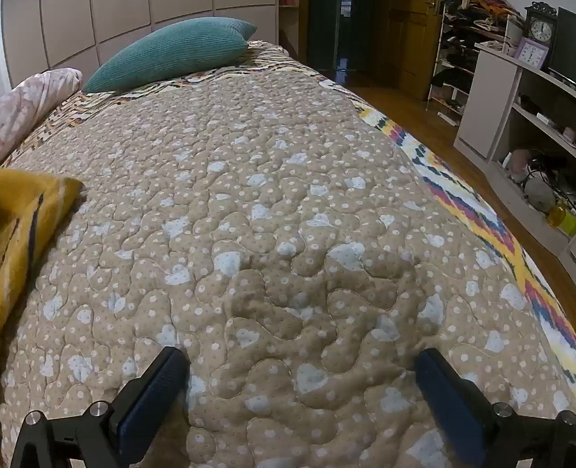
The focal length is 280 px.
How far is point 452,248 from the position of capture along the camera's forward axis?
5.36 inches

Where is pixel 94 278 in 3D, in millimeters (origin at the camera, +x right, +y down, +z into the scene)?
(-114, 22, 133)

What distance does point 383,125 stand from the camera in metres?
0.27

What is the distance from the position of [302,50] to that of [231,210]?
9.123ft

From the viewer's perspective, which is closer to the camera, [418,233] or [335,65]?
[418,233]

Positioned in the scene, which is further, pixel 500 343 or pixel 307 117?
pixel 307 117

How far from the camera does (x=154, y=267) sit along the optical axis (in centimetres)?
13.5

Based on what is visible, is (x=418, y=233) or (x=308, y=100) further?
(x=308, y=100)

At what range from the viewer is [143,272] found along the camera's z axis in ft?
0.43

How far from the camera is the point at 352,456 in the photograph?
0.235 ft

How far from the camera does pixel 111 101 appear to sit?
500 millimetres

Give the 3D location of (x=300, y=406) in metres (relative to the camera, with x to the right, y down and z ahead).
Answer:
(0.004, 0.062, 0.085)

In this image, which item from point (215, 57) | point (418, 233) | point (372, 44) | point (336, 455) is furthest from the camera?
point (372, 44)

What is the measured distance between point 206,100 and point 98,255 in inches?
10.92

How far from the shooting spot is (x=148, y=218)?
0.17 m

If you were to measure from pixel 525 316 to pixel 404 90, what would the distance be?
105.19 inches

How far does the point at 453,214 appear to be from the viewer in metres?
0.17

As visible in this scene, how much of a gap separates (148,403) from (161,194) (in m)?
0.15

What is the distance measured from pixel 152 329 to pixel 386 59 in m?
2.98

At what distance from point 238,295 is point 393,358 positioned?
71 millimetres

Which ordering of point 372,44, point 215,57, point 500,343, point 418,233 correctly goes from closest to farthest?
point 500,343 → point 418,233 → point 215,57 → point 372,44

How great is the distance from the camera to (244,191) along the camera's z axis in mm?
179

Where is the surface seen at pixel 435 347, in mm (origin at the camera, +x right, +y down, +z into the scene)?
(63, 47, 99)
